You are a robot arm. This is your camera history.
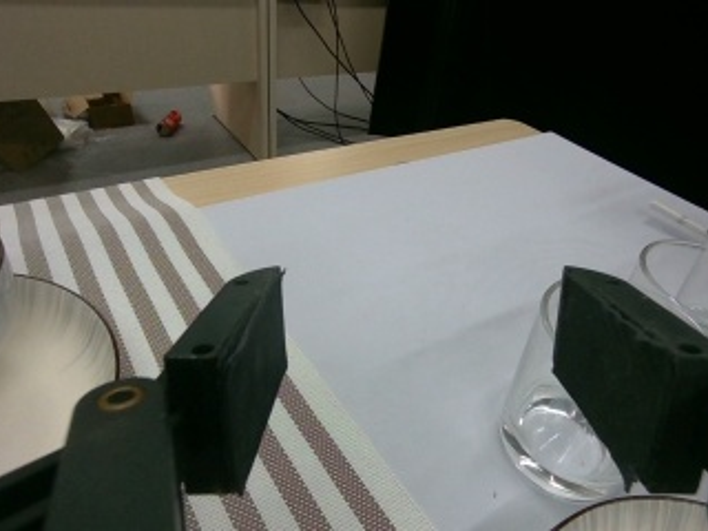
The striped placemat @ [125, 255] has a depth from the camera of 334 millimeters.
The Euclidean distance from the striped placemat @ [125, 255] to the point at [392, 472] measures 230 millimeters.
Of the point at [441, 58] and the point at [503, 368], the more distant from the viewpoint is the point at [441, 58].
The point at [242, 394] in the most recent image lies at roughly 76 millimeters from the camera.
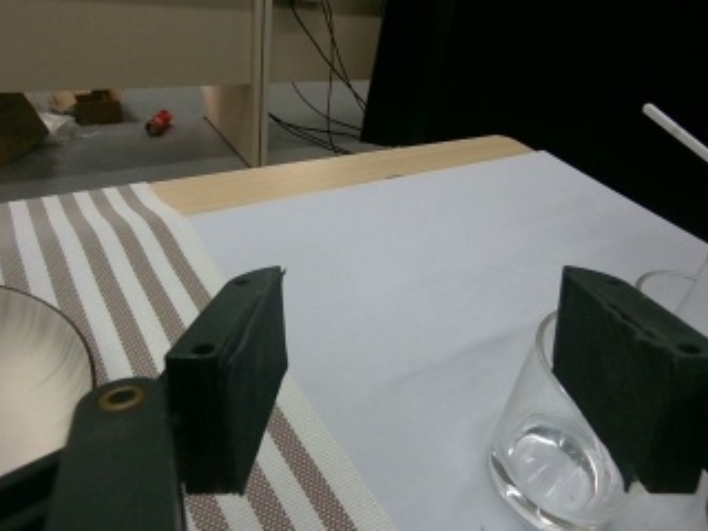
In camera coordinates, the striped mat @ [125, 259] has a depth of 329 millimeters.
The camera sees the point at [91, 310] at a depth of 290 millimeters.
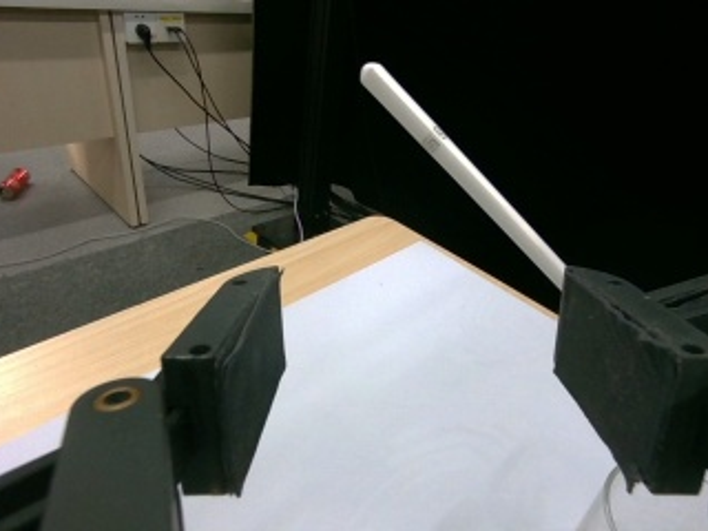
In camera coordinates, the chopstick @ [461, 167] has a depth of 146 millimeters.
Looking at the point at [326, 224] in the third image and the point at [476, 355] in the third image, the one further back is the point at [326, 224] in the third image.
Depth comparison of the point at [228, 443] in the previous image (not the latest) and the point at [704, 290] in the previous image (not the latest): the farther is the point at [704, 290] in the previous image (not the latest).
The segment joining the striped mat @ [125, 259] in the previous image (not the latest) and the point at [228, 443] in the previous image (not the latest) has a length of 291 millimeters.
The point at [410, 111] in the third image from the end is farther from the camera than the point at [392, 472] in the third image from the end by 1458 millimeters.
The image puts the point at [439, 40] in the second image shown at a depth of 1455 millimeters.
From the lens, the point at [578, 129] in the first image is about 1293 millimeters away.
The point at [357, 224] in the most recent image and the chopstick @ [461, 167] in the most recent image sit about 451 millimeters from each other.
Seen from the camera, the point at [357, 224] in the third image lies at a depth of 595 millimeters.
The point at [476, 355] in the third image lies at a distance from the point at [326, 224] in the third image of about 1327 millimeters.
